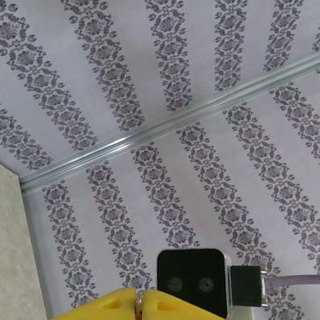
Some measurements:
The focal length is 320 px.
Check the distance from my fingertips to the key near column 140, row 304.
14 millimetres
